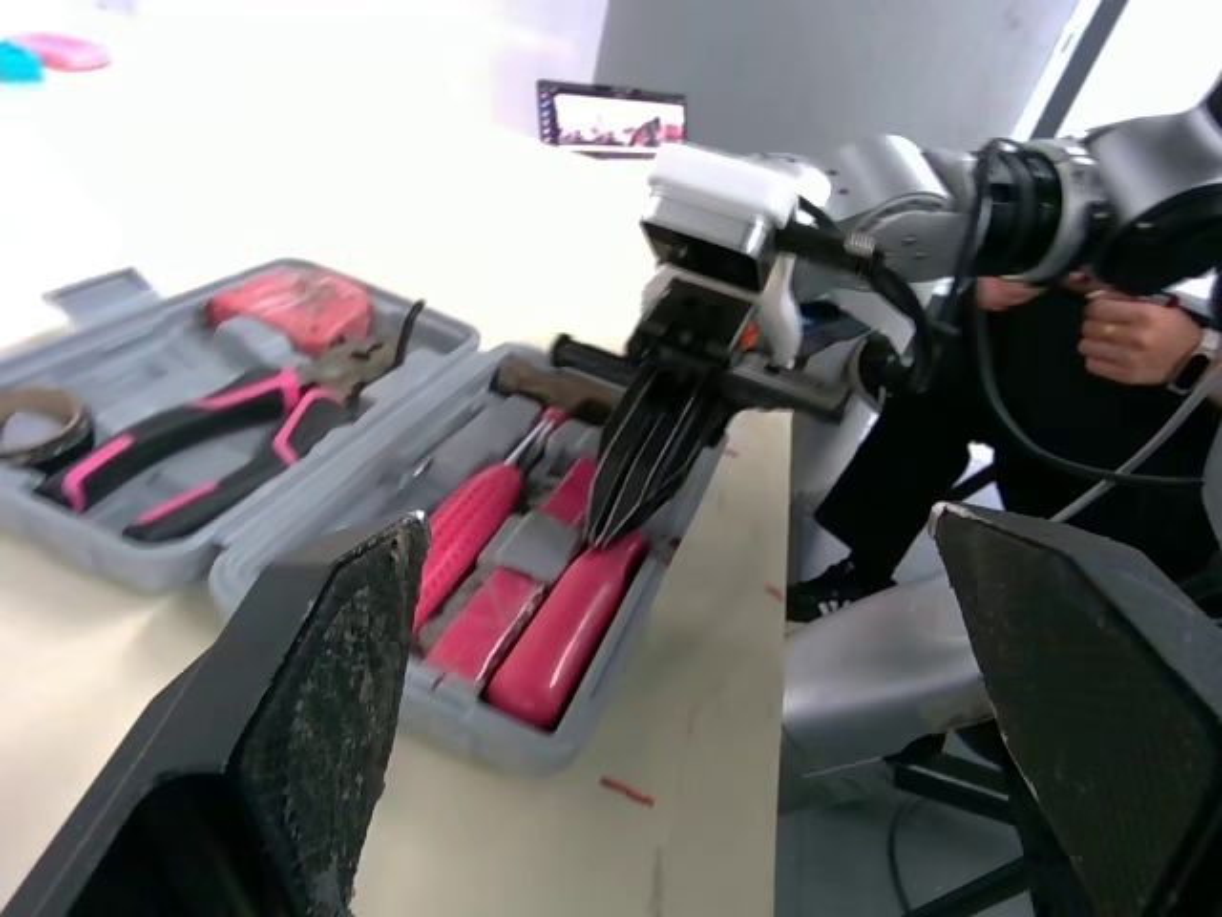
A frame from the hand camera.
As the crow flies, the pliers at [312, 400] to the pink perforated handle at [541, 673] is 146 millimetres.
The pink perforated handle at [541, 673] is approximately 20 millimetres in width.
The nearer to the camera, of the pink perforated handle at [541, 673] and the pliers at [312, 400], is the pink perforated handle.
